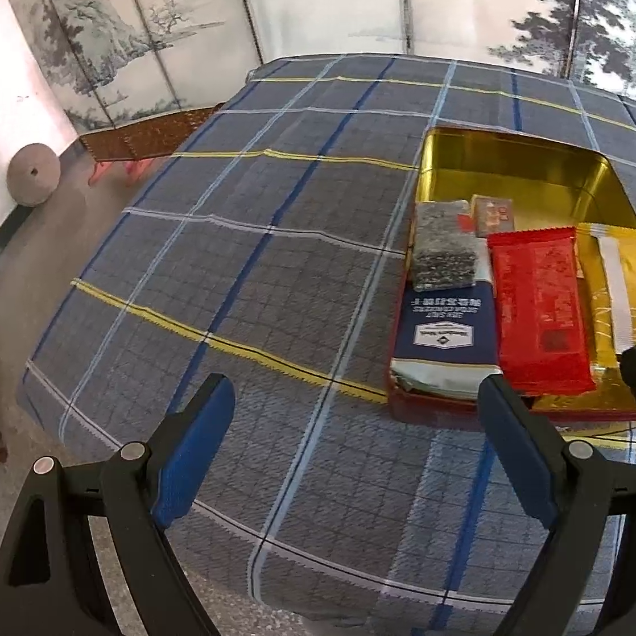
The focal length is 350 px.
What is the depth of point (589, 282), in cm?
16.9
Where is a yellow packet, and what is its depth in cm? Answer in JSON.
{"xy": [635, 294], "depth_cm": 15.2}
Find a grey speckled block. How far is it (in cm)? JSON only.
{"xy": [442, 244], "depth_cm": 18.7}
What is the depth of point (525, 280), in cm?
18.3
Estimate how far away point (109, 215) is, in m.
1.47
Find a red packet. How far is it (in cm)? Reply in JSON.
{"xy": [536, 312], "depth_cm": 16.8}
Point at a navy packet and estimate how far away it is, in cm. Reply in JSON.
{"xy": [442, 335], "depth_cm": 17.3}
